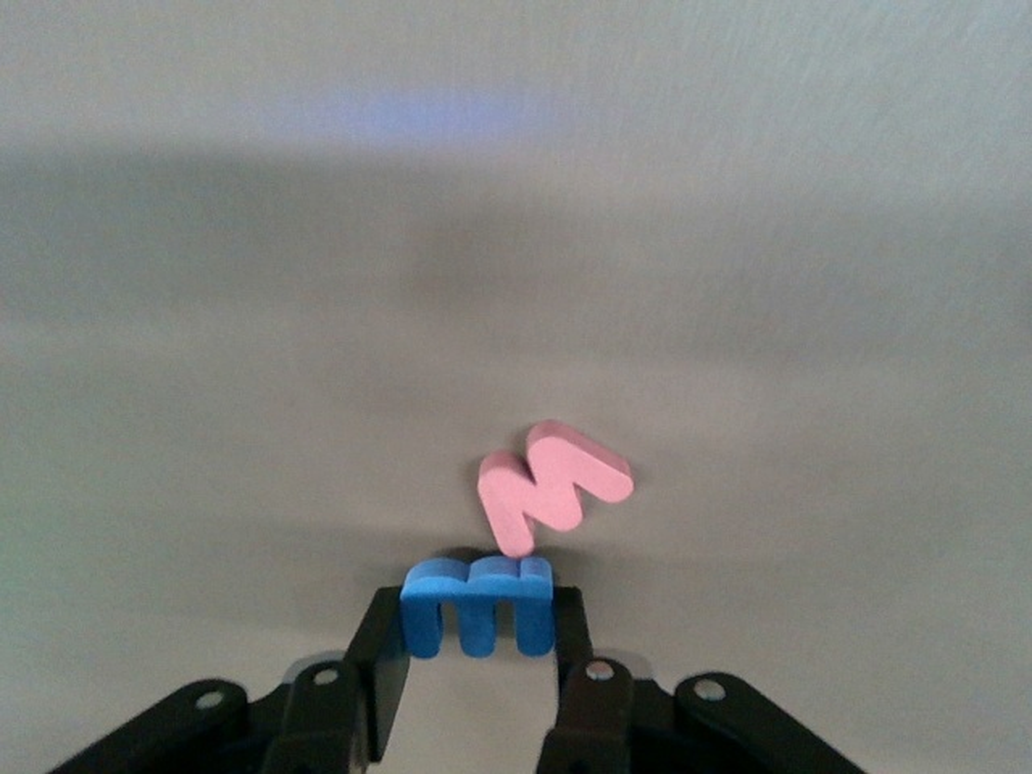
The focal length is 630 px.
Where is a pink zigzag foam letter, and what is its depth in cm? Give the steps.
Location: (568, 460)
Edges: (488, 515), (603, 447)
Size in the image = √((603 − 488)² + (515 − 447)²) = 134 px
Actual size ≈ 3.1 cm
Distance from the camera = focal length × actual size ÷ size in the image = 630 × 3.1 ÷ 134 = 14.6 cm
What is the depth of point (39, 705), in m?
0.192
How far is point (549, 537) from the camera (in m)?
0.157
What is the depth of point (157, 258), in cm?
13.1
